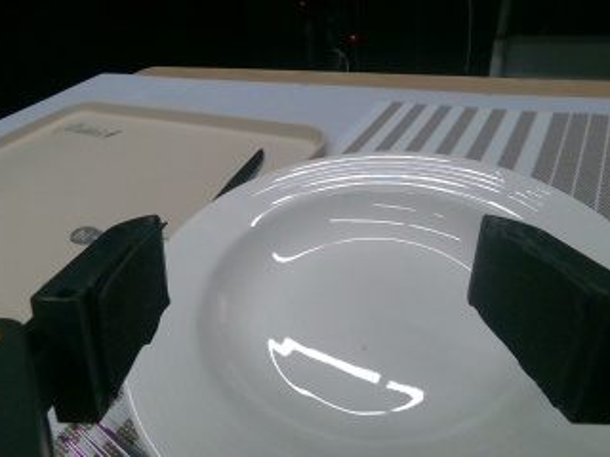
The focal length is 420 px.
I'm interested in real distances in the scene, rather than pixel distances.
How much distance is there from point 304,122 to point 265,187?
171 mm

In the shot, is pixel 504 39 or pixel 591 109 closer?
pixel 591 109

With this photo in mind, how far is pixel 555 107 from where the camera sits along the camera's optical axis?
0.350m

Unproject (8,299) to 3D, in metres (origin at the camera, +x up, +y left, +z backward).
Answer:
(-0.044, 0.183, -0.245)

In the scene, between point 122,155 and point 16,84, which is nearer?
point 122,155

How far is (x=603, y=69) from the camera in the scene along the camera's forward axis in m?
1.360

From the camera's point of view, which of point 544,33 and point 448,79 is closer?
point 448,79

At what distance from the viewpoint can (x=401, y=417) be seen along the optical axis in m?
0.159

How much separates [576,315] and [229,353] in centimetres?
13.7

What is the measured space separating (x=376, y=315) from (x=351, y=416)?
53 mm

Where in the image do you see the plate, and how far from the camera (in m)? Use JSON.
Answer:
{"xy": [378, 315], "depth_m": 0.201}

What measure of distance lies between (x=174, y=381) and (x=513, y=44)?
166.9cm

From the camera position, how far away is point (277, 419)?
0.503ft

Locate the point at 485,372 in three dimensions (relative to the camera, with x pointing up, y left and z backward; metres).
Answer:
(-0.057, -0.072, -0.168)

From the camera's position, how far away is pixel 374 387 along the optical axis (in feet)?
0.560

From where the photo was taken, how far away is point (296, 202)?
24.2 cm

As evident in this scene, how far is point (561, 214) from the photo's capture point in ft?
0.632

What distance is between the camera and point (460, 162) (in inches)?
9.30
